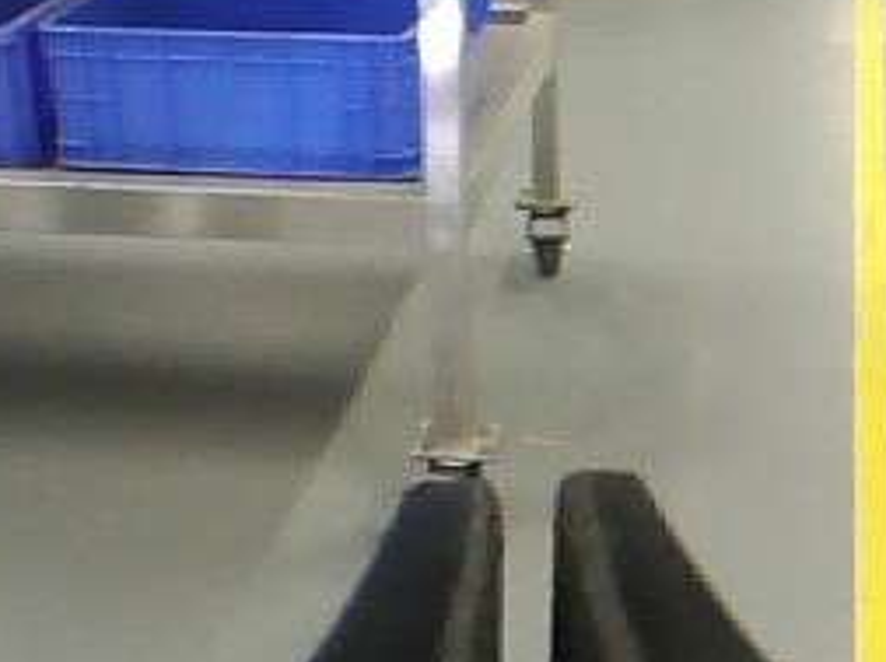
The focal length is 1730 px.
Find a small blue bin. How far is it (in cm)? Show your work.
Position in the image: (208, 68)
Endpoints: (50, 70), (418, 70)
Size in the image = 418 - 50 = 368 px
Physical size ≈ 40.6 cm
Distance from the camera = focal length * physical size / size in the image = 1730 * 40.6 / 368 = 190.9 cm
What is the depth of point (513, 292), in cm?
237.3
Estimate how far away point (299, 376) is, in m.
2.296
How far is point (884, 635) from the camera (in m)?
1.526
